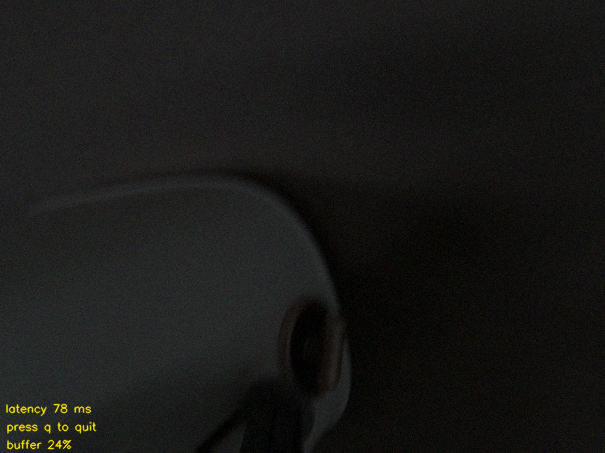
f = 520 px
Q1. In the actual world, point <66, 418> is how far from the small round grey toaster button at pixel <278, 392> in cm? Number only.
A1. 6

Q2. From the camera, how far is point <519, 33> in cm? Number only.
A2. 17

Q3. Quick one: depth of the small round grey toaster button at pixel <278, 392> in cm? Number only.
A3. 15

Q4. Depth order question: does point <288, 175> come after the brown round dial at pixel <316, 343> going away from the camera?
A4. Yes

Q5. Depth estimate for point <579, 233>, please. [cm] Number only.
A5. 18

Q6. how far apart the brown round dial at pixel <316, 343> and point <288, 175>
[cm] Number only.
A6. 7

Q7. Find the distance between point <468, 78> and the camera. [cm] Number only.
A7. 18

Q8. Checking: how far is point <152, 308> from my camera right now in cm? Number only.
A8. 16

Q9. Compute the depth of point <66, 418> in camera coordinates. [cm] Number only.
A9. 12

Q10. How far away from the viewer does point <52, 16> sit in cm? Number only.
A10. 27

